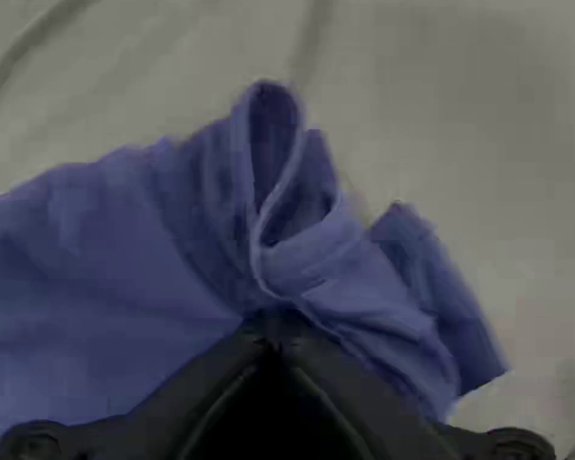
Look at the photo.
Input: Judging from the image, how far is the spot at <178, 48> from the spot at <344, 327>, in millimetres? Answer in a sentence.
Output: A straight line from the spot at <178, 48> to the spot at <344, 327> would be 151 millimetres long.
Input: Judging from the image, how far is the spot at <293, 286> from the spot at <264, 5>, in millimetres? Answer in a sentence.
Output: A straight line from the spot at <293, 286> to the spot at <264, 5> would be 156 millimetres long.
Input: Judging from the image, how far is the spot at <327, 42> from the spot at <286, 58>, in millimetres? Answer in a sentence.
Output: A straight line from the spot at <327, 42> to the spot at <286, 58> would be 26 millimetres long.
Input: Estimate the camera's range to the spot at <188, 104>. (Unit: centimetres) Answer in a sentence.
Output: From the lens, the spot at <188, 104> is about 14.7 centimetres away.
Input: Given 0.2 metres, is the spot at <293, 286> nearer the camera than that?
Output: yes
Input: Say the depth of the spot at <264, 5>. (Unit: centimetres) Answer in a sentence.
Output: In this image, the depth of the spot at <264, 5> is roughly 16.4 centimetres.
